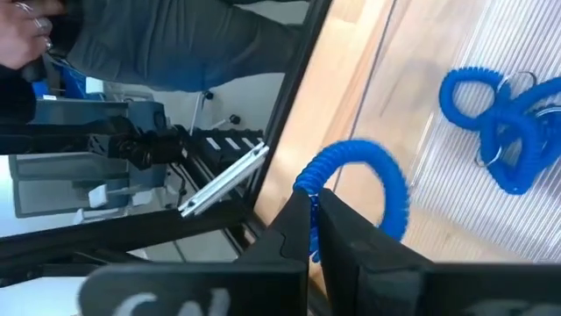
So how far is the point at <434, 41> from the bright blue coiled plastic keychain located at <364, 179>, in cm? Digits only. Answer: 14.1
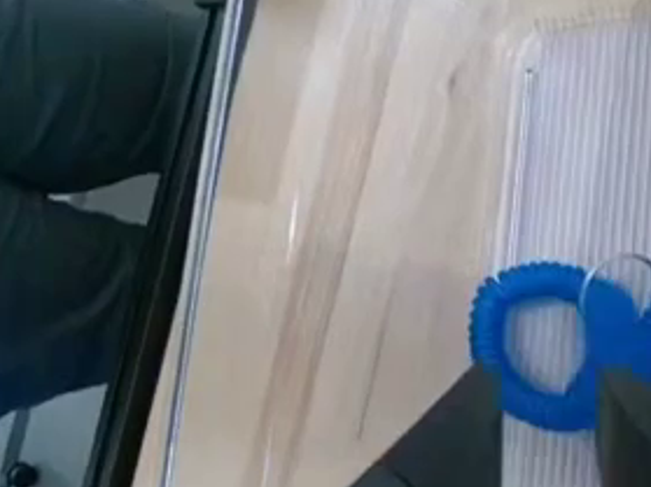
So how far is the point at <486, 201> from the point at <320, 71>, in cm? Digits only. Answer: 10.5
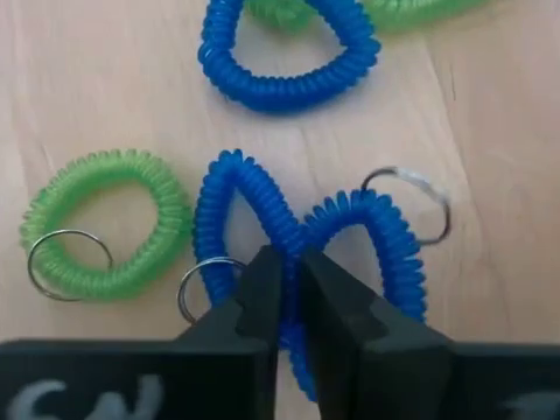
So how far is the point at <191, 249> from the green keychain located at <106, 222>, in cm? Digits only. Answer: 3.0
